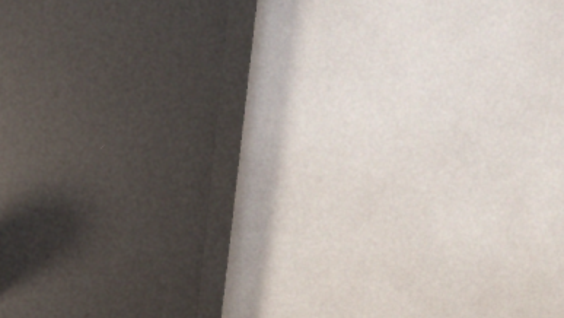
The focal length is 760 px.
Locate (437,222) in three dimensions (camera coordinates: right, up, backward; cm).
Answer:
(5.4, -2.2, -26.5)

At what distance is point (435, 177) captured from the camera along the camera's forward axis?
0.852ft

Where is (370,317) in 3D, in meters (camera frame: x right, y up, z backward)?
(0.032, -0.057, -0.278)

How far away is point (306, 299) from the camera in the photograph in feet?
0.903

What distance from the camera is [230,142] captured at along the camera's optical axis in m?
0.234

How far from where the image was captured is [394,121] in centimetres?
25.3

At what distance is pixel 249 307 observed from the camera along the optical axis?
0.905 ft

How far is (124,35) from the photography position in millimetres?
239

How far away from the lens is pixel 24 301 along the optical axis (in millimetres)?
270

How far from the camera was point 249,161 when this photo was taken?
0.843ft

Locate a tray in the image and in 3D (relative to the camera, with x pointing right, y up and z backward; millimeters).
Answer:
[57,107], at (-71, 17, -247)
